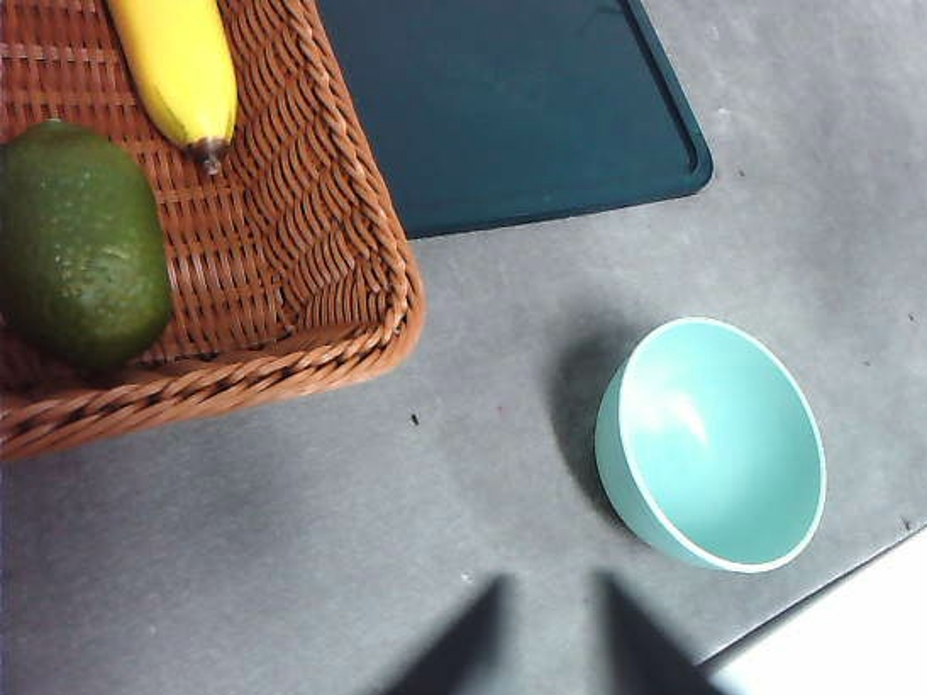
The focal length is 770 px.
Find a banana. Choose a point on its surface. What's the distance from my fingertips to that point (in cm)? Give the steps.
Where the fingertips would meet: at (561, 592), depth ≈ 12.3 cm
Banana: at (180, 66), depth ≈ 28.6 cm
Forward = object depth - fingertip depth = 28.6 - 12.3 = 16.3 cm
Right of the fingertips ≈ -13.9 cm
Down from the fingertips ≈ -15.6 cm
Straight-line distance = sqrt(forward^2 + right^2 + down^2) = sqrt(16.3^2 + (-13.9)^2 + (-15.6)^2) = 26.5 cm
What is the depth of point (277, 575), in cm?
28.9
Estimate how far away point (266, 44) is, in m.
0.31
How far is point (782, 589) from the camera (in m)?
0.41
